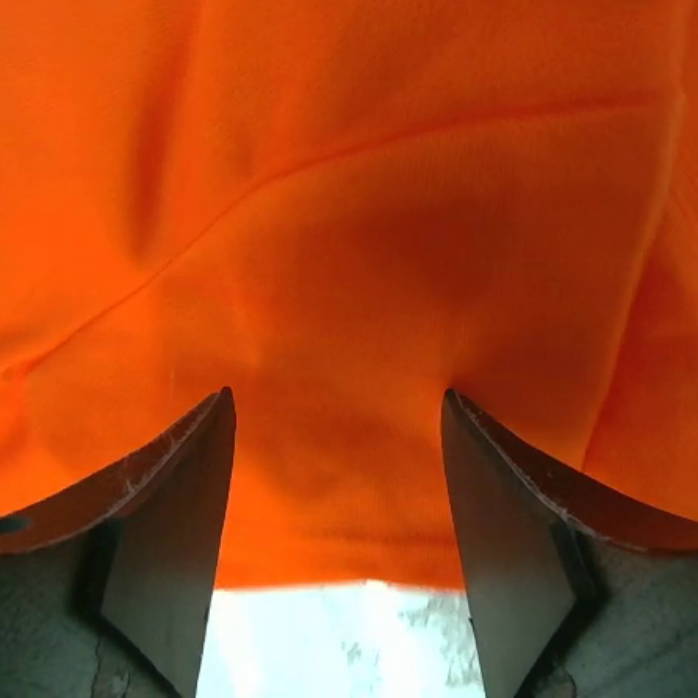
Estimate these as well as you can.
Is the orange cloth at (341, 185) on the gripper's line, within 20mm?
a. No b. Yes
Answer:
a.
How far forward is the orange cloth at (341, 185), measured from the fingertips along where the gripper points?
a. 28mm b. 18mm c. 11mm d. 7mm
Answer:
a.
